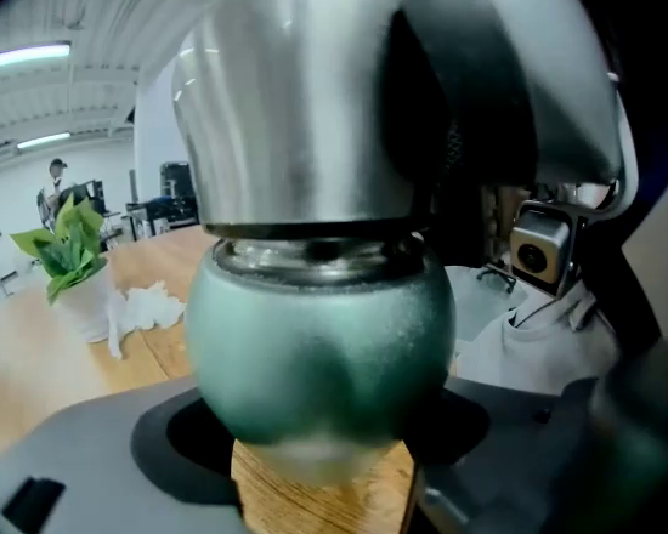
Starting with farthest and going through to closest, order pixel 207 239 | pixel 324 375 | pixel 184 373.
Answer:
1. pixel 207 239
2. pixel 184 373
3. pixel 324 375

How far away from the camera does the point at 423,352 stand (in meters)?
0.063

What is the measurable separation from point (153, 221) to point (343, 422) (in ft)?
5.909

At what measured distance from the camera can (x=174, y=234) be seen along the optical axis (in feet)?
1.858

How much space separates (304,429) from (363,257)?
66mm

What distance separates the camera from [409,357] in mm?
61

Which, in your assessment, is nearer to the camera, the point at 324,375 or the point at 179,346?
the point at 324,375

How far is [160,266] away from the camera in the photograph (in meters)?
0.337

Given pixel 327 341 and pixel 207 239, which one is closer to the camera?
pixel 327 341

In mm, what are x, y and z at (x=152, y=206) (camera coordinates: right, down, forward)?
(-1413, -512, 1022)

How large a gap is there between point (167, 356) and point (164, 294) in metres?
0.105

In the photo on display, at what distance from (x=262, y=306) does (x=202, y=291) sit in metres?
0.031

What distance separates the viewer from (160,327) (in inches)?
7.25

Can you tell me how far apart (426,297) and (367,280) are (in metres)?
0.027

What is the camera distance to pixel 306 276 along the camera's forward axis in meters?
0.059

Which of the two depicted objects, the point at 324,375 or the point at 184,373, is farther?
the point at 184,373

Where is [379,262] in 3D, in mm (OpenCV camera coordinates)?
(16, -2, 64)

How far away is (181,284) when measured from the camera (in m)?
0.288

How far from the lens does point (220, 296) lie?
57mm

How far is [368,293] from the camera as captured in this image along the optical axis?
0.196 feet

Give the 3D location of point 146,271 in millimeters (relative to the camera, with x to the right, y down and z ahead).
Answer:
(-441, 2, 307)

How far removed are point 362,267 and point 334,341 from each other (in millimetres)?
26

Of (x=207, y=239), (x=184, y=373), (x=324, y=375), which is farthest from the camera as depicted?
(x=207, y=239)
